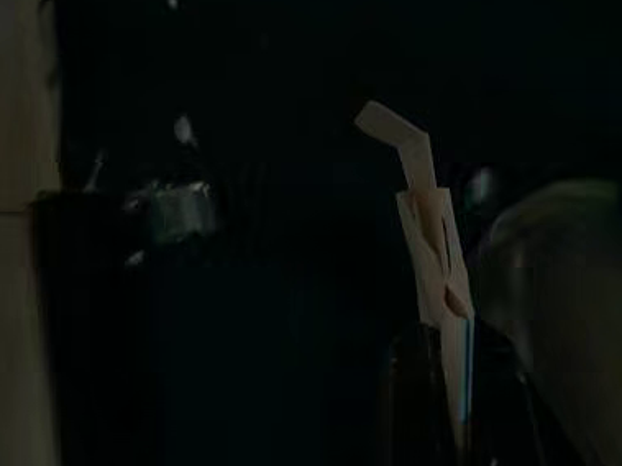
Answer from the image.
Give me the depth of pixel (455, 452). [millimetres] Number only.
79
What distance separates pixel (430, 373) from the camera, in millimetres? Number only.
87
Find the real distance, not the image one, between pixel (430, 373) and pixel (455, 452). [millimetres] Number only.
11
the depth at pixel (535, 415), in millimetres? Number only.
81
